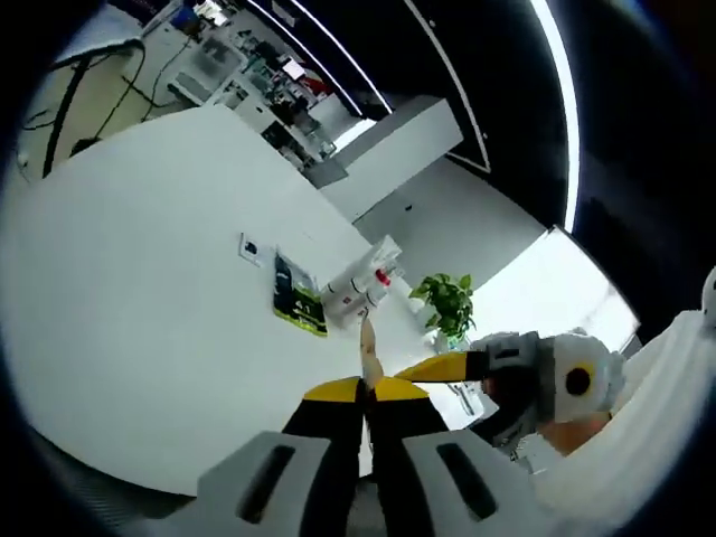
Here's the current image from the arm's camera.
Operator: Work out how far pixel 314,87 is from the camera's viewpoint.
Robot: 4226 millimetres.
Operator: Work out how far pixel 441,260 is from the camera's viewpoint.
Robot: 3099 millimetres.
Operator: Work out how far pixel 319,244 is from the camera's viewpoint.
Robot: 687 millimetres.
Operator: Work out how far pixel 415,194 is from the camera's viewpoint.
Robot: 3926 millimetres.
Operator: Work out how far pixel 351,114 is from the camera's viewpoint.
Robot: 4864 millimetres.
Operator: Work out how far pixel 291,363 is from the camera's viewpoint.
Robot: 289 millimetres.
